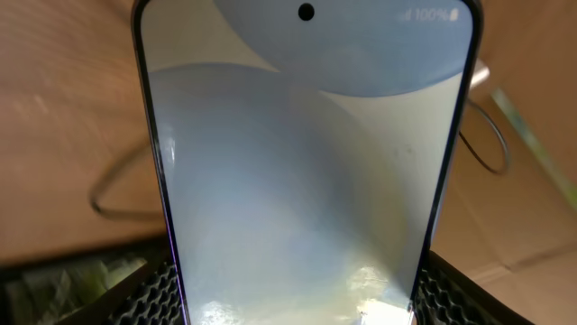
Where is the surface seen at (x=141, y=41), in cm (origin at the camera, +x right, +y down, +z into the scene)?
(-3.1, -2.5, 6.1)

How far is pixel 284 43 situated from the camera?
2.37 inches

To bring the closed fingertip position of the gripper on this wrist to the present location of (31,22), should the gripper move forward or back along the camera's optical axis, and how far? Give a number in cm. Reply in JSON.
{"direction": "forward", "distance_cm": 2.5}

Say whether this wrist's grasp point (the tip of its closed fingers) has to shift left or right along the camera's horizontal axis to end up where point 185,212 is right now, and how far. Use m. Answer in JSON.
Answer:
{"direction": "left", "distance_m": 0.026}

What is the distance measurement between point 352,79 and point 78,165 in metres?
0.24

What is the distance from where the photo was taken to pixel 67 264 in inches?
16.13

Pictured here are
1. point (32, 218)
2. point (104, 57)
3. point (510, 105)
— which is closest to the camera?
point (104, 57)

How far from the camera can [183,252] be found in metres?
0.08

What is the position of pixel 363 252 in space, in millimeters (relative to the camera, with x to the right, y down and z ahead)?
(20, 24, 80)

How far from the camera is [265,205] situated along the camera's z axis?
7.5 centimetres

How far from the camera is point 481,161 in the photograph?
832 mm

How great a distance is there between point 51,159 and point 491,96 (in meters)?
0.99

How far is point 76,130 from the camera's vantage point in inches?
7.49

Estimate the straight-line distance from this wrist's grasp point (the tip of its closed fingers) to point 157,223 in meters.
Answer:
0.44

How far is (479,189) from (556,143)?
21.8cm

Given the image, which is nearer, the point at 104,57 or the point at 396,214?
the point at 396,214

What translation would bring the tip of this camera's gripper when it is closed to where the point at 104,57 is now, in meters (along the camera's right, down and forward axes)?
(-0.096, -0.089, 0.056)

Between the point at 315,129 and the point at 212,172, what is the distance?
0.088 feet

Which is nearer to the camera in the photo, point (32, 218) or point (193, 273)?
point (193, 273)

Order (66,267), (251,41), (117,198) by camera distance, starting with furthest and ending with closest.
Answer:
(66,267) > (117,198) > (251,41)

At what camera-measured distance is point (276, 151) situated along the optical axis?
69 mm

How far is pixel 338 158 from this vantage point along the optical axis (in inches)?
2.73

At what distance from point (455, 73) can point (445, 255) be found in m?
0.95

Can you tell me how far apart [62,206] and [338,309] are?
0.29m

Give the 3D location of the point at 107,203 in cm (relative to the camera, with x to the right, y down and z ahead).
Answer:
(-19.7, 4.4, 31.6)

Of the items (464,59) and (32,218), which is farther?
(32,218)

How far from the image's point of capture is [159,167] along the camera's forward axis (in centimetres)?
7.1
